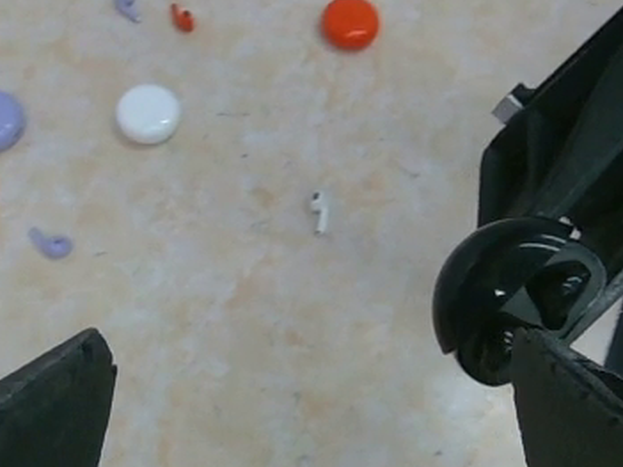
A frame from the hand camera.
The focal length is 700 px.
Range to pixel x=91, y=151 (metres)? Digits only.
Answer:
0.535
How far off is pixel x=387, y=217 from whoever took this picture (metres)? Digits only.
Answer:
0.529
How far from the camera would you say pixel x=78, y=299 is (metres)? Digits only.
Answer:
0.486
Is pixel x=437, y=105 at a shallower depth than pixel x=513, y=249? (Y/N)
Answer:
N.
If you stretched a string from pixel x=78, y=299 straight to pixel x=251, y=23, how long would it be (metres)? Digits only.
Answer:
0.275
